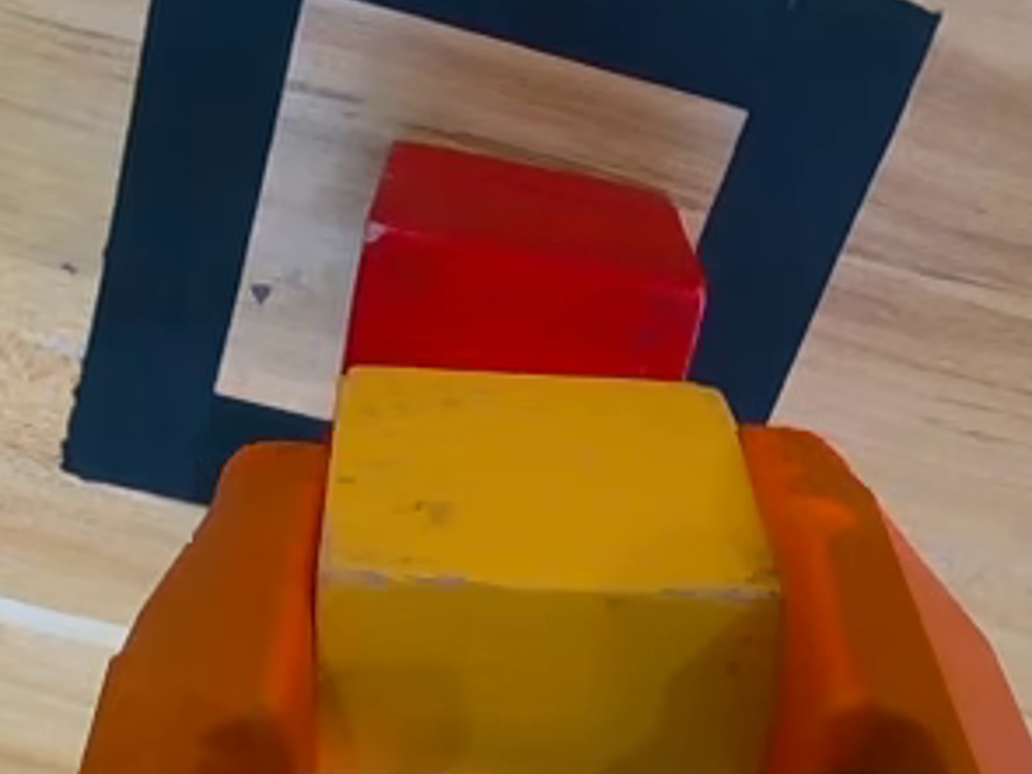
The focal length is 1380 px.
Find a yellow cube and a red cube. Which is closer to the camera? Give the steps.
Yellow cube: at (547, 569), depth ~ 11.9 cm
Red cube: at (509, 267), depth ~ 15.7 cm
Depths: 11.9 < 15.7
Closer: yellow cube
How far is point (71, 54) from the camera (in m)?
0.187
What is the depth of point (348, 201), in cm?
19.5
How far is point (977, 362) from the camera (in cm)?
20.2
